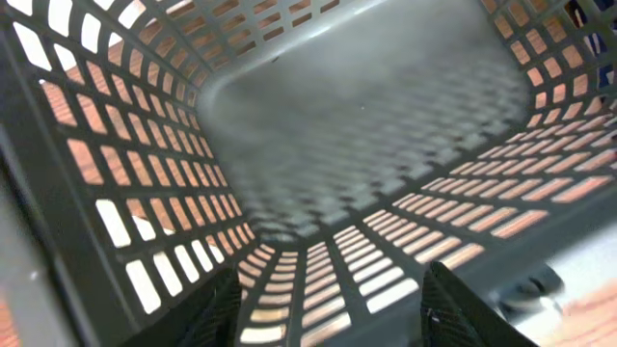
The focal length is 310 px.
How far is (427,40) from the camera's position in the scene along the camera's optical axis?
1.210ft

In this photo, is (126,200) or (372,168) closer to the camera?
(126,200)

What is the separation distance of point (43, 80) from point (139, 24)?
0.114 m

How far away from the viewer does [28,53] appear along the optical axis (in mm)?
155

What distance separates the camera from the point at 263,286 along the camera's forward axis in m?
0.237

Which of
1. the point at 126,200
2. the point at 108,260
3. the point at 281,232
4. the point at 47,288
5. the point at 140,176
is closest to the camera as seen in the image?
the point at 47,288

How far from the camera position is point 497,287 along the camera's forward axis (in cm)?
11.4

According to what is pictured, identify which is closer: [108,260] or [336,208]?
[108,260]

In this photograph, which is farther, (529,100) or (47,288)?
(529,100)

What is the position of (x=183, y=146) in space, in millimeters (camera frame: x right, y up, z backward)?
(-115, 25, -282)

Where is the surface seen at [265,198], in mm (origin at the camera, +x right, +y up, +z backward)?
(-51, -27, -352)

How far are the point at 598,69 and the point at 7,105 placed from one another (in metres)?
0.420

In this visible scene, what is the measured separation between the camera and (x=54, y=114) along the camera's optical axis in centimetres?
14.9

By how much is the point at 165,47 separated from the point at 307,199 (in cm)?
20.3

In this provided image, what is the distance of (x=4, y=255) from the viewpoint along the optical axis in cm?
10.7

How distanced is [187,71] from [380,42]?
0.220 m

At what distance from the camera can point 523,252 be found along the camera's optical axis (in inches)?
4.85

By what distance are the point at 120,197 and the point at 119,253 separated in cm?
3.7

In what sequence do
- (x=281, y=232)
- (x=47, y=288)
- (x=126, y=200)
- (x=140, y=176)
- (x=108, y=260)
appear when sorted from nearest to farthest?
1. (x=47, y=288)
2. (x=108, y=260)
3. (x=126, y=200)
4. (x=140, y=176)
5. (x=281, y=232)

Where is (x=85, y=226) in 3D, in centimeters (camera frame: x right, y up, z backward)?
(-9.5, -2.2, -13.1)

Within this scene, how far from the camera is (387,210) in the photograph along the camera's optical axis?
0.321m

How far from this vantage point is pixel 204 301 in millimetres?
76

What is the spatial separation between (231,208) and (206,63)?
0.523ft
